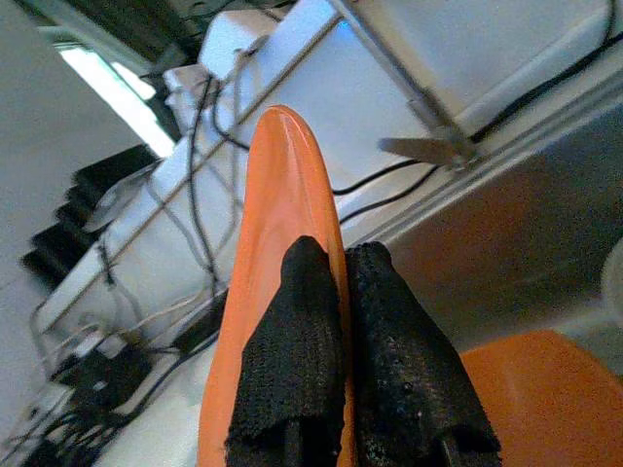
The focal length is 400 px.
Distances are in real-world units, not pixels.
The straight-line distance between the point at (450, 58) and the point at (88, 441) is 0.709 m.
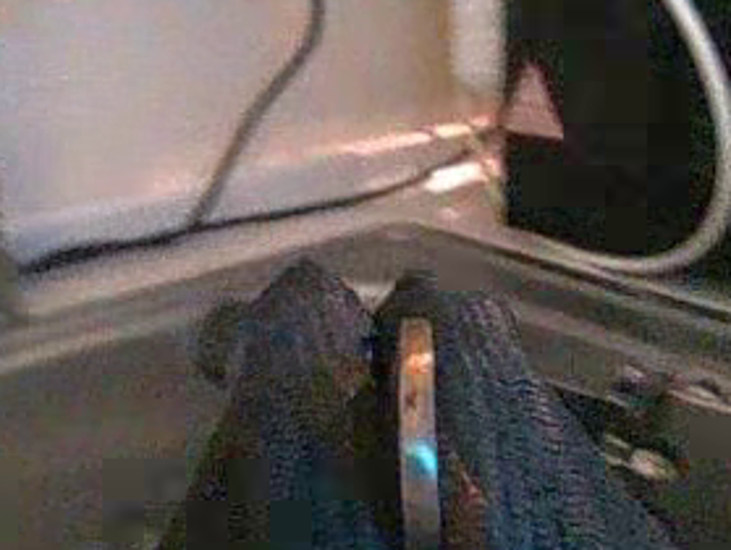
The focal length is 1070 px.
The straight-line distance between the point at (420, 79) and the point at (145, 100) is 0.216 m.
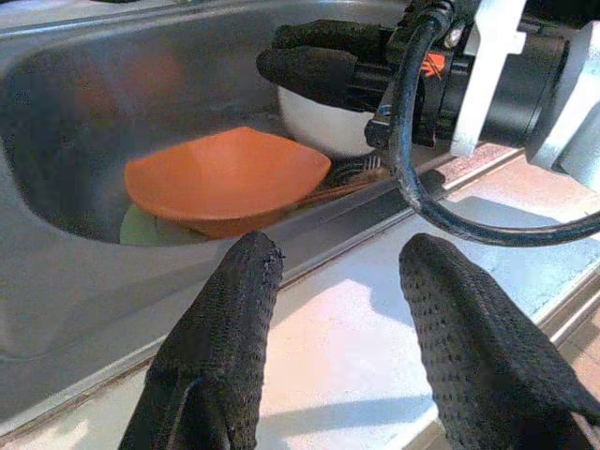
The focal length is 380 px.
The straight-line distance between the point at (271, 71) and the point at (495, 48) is 0.108 m.
